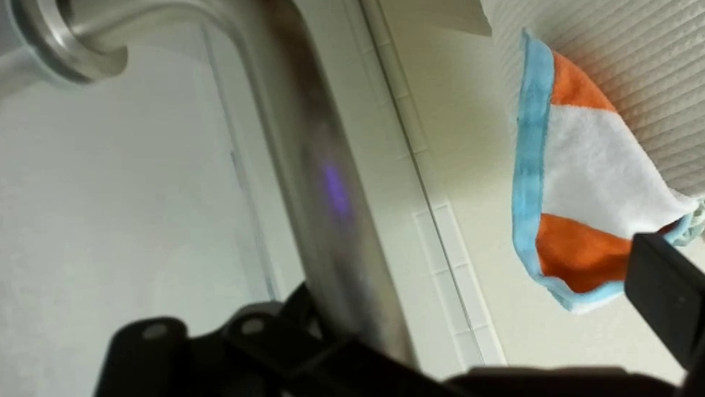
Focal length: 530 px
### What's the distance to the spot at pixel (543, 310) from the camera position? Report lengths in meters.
0.893m

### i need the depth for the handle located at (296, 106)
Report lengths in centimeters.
11.9cm

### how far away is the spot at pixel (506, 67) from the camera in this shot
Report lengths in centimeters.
49.3cm

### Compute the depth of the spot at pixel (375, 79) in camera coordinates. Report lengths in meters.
0.935m

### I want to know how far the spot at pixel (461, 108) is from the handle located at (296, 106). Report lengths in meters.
0.838m

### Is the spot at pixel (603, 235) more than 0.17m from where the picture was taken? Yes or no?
yes

